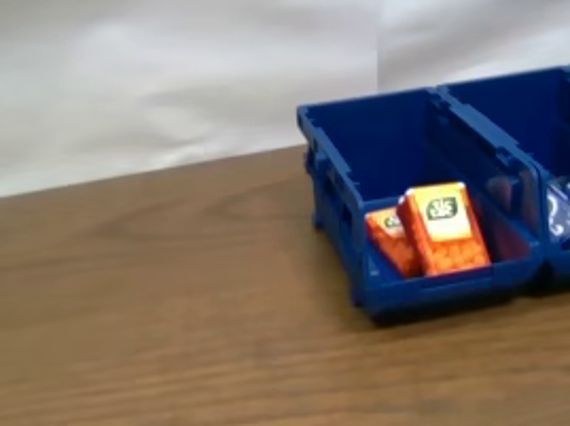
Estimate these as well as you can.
Tell me if the orange box at column 437, row 217 would slide into a 0.081 m opening without touching the sides.
=> yes
Could you estimate how far the orange box at column 437, row 217 is from the camera?
=> 0.394 m
